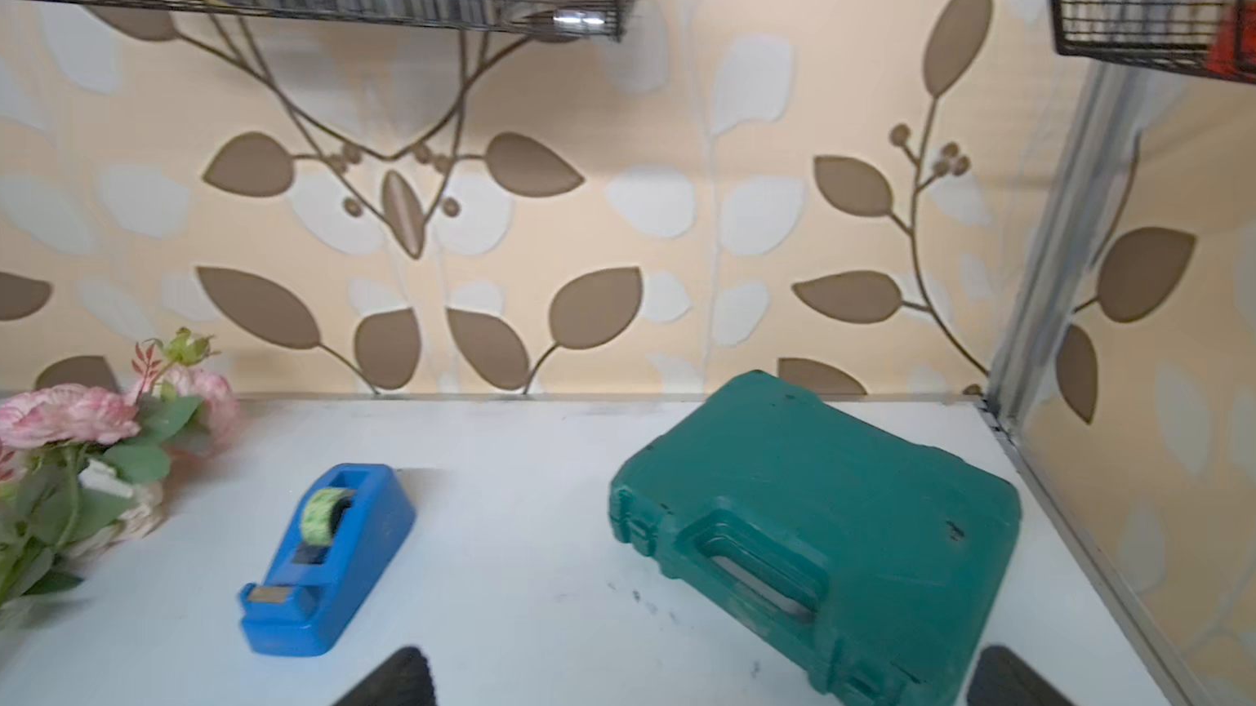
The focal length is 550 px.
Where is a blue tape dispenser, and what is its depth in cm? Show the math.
Position in the image: (354, 512)
Opposite edges: (285, 535), (370, 590)
Size in the image = √((370 − 285)² + (590 − 535)²) = 101 px
Real size ≈ 6.6 cm
Depth = focal length × real size ÷ size in the image = 550 × 6.6 ÷ 101 = 35.9 cm
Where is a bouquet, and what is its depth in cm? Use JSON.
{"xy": [66, 468], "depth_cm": 41.7}
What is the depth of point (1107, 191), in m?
0.45
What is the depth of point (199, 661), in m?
0.35
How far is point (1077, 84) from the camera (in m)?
0.44
